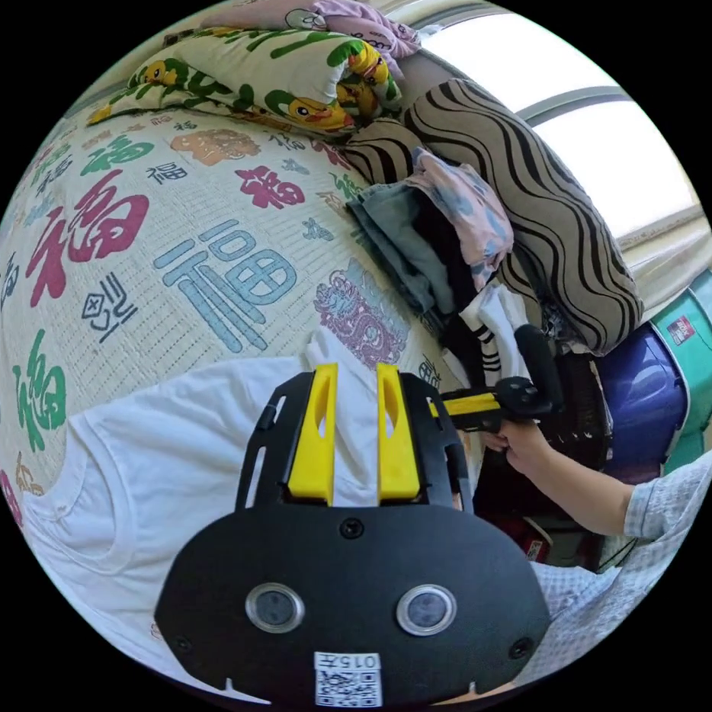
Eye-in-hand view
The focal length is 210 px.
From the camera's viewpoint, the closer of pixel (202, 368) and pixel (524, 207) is pixel (202, 368).
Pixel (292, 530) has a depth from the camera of 43 millimeters.
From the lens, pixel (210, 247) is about 214 millimeters away.
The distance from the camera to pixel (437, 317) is 470 millimeters.
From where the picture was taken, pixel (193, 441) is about 153 millimeters away.
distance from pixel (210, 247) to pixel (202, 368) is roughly 157 millimeters
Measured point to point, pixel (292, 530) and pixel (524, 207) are 799 millimeters apart.
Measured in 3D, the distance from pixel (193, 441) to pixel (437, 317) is 490 millimeters.
